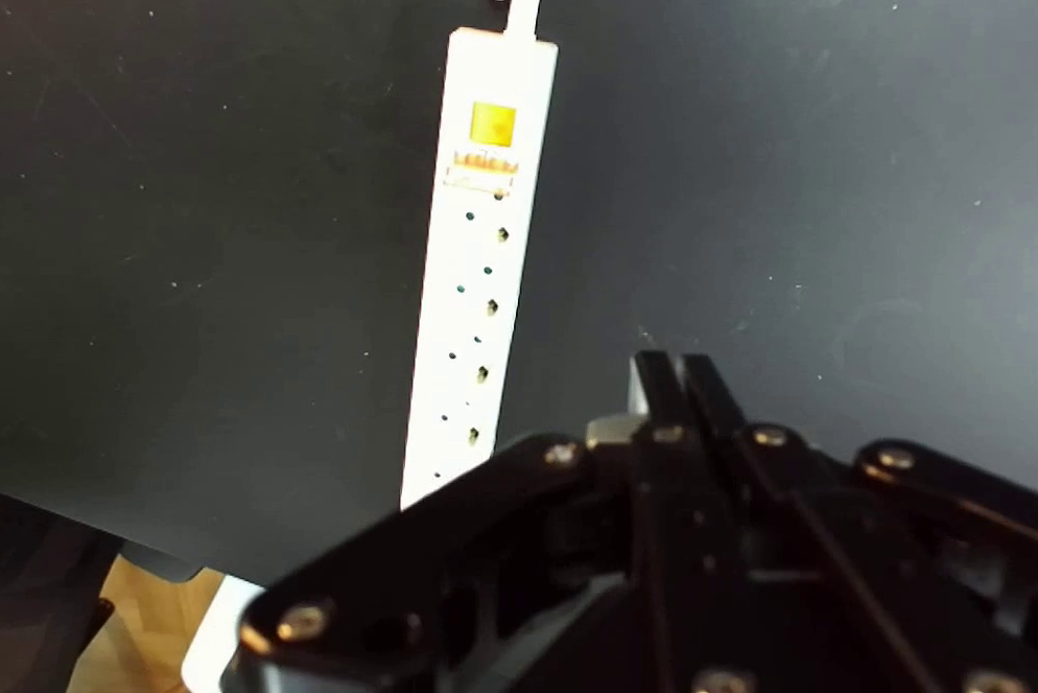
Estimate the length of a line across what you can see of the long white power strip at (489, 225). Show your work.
Real size ≈ 5.3 cm
Endpoints: (430, 219), (528, 230)
Size in pixels = √((528 - 430)² + (230 - 219)²) = 99 px
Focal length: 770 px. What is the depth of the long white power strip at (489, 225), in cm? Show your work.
Distance from the camera = focal length · real size / size in pixels = 770 · 5.3 / 99 = 41.2 cm
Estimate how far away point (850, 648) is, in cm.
8.5
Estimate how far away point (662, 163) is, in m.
0.410
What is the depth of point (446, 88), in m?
0.367
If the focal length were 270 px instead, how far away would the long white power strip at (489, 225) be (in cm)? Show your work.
Distance from the camera = focal length · real size / size in pixels = 270 · 5.3 / 99 = 14.5 cm
